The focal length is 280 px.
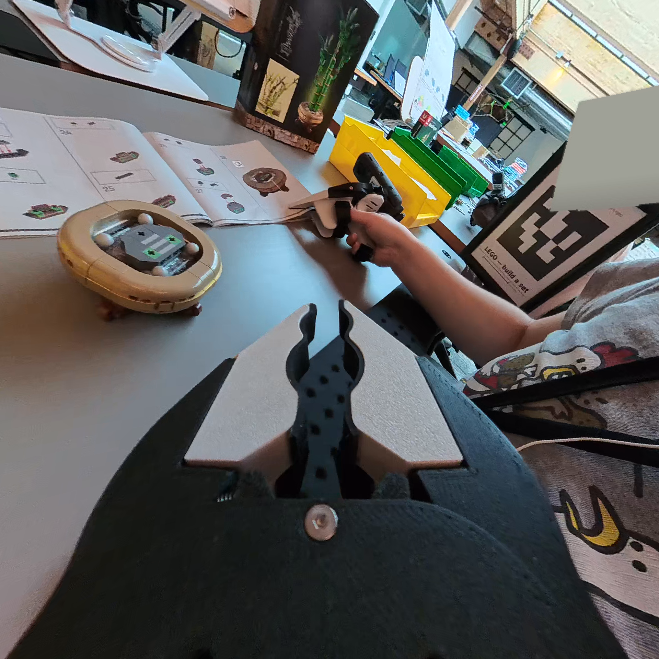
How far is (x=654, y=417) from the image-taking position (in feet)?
0.603

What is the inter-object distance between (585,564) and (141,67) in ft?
2.605

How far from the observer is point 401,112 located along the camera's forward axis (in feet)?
4.101

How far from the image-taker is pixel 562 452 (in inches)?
8.16

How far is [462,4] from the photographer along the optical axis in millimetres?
4485

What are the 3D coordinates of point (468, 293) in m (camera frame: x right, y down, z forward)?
(0.202, -0.052, 0.402)

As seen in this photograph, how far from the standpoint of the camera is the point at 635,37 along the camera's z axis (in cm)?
380.5

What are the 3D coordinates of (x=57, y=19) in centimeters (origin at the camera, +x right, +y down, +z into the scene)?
(-40.6, -46.5, 41.4)

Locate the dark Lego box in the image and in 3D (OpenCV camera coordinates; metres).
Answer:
[303,71], at (-0.050, -0.492, 0.527)

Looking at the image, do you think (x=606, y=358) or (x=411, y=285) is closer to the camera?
(x=606, y=358)

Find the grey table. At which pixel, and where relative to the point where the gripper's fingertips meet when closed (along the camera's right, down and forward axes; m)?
(107, 392), offset (-0.147, 0.056, 0.031)

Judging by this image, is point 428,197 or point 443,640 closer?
point 443,640

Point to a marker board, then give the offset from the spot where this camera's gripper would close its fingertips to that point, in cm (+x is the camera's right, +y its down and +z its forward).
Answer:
(549,235), offset (49.8, -19.8, 47.3)

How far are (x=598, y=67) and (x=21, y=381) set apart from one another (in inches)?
304.37

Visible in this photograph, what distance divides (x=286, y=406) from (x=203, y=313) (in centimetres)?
21.2

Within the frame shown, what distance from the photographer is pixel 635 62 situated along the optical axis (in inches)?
154.15

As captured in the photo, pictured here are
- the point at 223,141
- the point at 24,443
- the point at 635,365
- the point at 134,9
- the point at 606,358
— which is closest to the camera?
the point at 24,443

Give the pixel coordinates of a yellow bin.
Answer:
[389,169]

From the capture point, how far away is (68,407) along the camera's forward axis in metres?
0.169

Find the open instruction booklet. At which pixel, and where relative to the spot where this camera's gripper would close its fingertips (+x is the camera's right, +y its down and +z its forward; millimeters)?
(142, 171), offset (-216, -169, 168)

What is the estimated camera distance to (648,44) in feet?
12.311

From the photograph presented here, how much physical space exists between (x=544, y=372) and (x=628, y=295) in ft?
0.405
